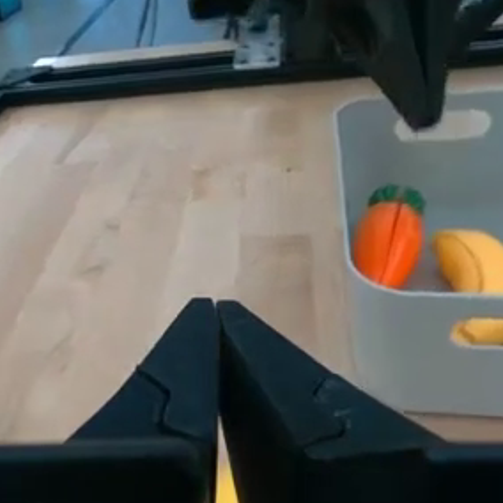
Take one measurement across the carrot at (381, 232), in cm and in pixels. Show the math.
Real span ≈ 3.4 cm
Edges: (358, 226), (420, 243)
Span in the image = √((420 - 358)² + (243 - 226)²) = 64 px
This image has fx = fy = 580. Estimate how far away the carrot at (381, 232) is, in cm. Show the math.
Distance = focal length × real span / span in the image = 580 × 3.4 / 64 = 30.8 cm
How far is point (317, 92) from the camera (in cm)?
58.6
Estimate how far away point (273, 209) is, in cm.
42.5
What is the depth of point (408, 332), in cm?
22.9
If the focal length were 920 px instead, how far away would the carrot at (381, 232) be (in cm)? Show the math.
Distance = focal length × real span / span in the image = 920 × 3.4 / 64 = 48.9 cm
